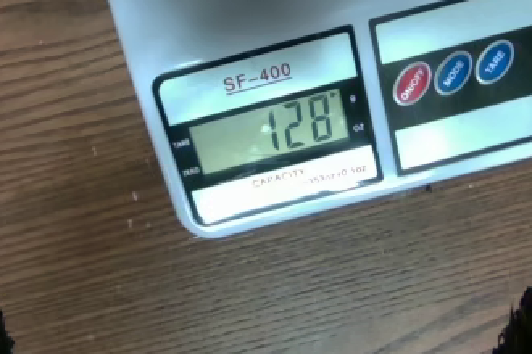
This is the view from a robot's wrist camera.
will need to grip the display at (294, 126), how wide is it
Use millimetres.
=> 18mm
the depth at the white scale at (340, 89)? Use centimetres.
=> 17.6cm
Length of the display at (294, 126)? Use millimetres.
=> 52mm
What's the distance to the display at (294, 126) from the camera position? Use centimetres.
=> 18.0cm
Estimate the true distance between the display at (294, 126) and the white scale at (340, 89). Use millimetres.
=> 20mm
